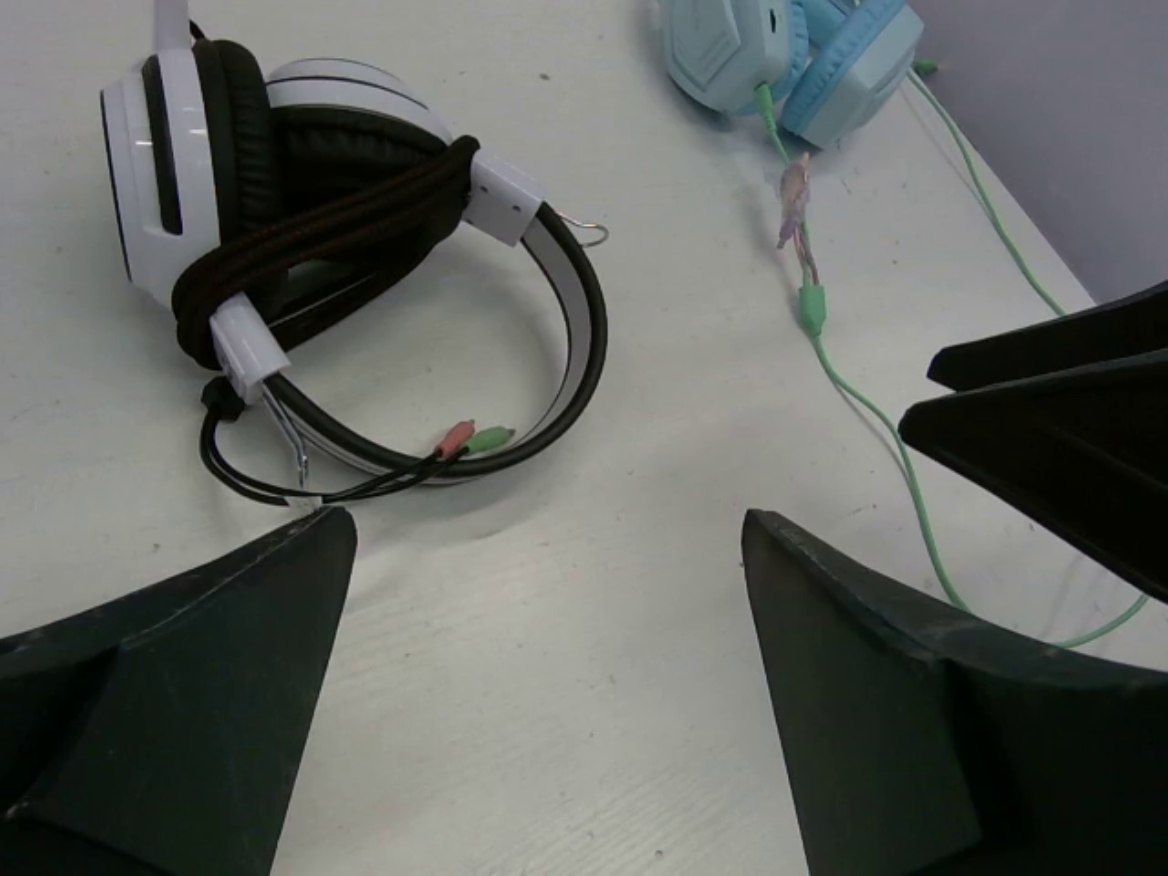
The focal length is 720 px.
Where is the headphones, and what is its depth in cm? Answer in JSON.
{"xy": [727, 46], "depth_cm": 43.9}
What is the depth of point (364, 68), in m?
0.275
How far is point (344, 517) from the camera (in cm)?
14.7
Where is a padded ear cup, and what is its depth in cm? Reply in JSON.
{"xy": [249, 196], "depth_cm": 23.8}
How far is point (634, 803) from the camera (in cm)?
27.6
